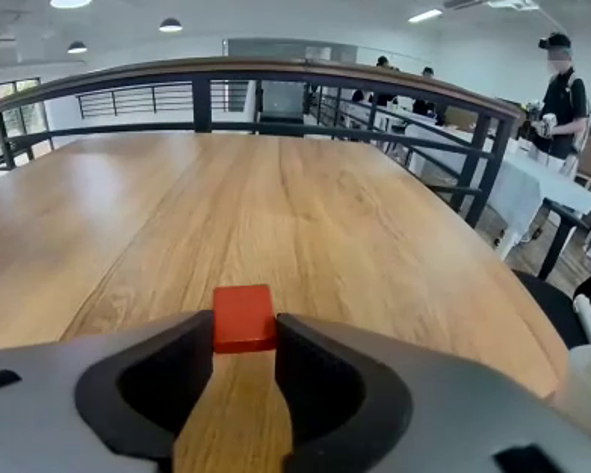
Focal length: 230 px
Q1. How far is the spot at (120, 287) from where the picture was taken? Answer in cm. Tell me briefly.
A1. It's roughly 16.9 centimeters from the lens.

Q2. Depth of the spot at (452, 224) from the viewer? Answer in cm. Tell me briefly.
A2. Depth: 34.5 centimeters.

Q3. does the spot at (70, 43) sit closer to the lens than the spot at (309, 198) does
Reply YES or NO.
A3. NO.

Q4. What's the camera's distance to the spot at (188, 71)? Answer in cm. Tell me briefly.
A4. The depth is 58.9 centimeters.

